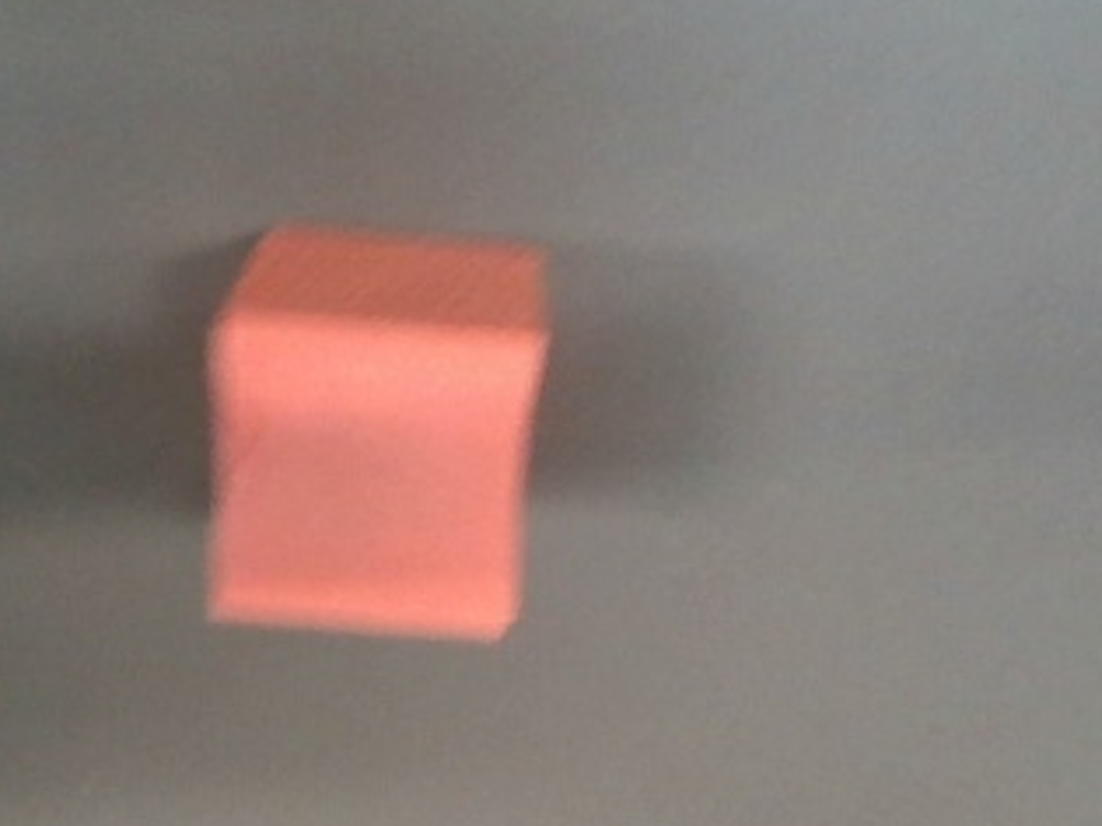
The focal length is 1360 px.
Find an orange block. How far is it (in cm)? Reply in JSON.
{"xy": [372, 365], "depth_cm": 25.9}
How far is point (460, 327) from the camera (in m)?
0.262
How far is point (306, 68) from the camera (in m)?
0.289
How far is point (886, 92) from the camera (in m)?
0.287
